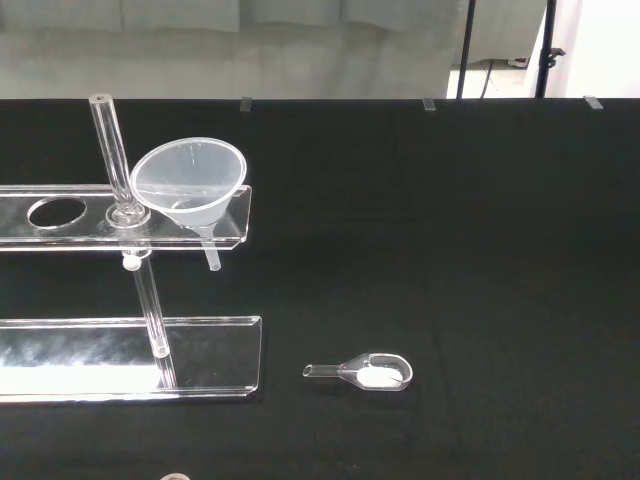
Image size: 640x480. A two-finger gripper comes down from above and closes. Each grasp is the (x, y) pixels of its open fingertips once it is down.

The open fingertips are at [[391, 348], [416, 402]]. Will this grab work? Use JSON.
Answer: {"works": true}

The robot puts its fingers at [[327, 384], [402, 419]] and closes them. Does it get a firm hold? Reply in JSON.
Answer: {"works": false, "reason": "misses"}

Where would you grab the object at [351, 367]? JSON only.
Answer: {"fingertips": [[347, 353], [419, 385]]}

